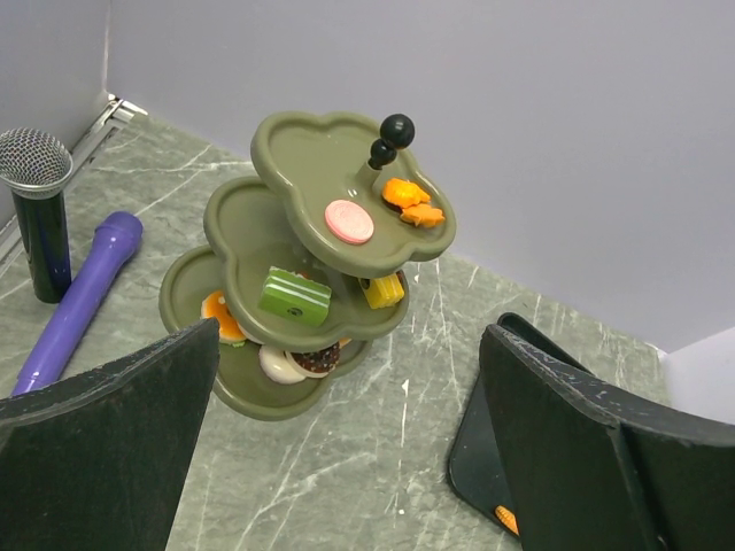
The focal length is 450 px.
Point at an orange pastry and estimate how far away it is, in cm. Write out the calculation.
Position in the image: (213, 307)
Edge pixels: (207, 297), (233, 344)
Span in the image = √((233 - 207)² + (344 - 297)²) = 54 px
Physical span ≈ 6.4 cm
Depth = focal length · physical span / span in the image = 450 · 6.4 / 54 = 53.3 cm
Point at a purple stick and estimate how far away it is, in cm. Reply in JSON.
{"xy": [118, 234], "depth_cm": 51.9}
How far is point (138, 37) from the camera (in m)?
0.608
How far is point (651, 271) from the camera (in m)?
0.799
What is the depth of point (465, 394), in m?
0.676
